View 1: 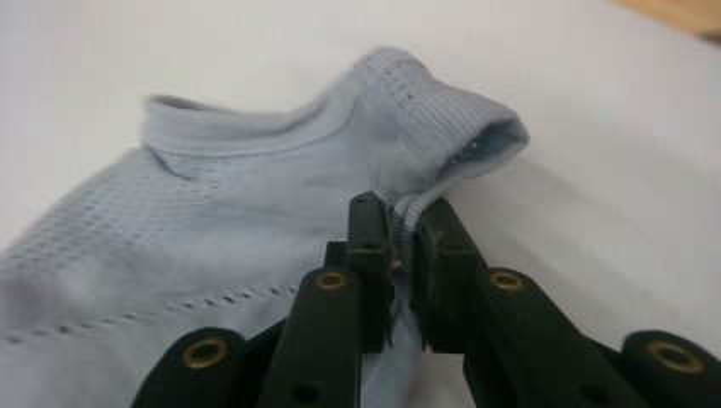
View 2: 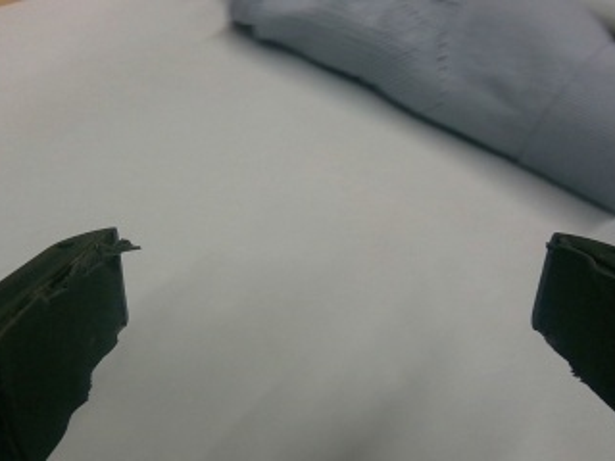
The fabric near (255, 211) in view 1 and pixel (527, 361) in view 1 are 0.099 meters apart.
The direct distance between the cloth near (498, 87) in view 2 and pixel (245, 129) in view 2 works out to 0.135 meters.
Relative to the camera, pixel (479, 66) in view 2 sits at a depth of 0.223 meters.
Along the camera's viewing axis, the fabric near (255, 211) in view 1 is 0.129 meters out.
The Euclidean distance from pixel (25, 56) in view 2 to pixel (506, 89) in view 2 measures 0.289 meters.
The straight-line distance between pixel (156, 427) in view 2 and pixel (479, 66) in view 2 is 0.224 meters.
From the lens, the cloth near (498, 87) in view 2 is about 0.220 meters away.
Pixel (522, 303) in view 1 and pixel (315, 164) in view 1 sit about 0.087 meters from each other.
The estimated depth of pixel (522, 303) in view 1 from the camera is 0.064 meters.
